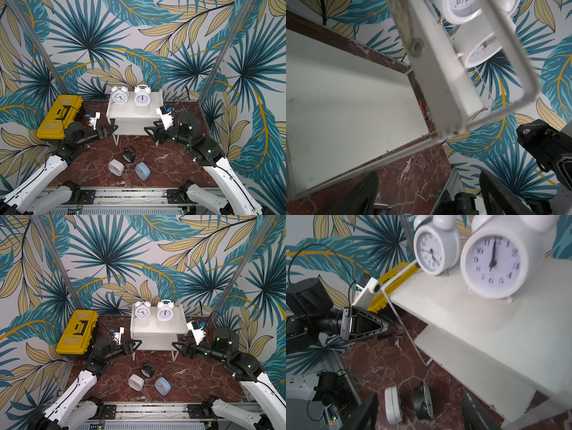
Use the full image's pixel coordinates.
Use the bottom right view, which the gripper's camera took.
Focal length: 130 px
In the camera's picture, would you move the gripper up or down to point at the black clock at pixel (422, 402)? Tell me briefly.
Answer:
Go down.
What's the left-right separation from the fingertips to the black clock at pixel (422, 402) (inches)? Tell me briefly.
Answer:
About 0.4 inches to the right, I think.
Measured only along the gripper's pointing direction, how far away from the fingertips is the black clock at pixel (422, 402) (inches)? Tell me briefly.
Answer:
Looks like 6.8 inches.
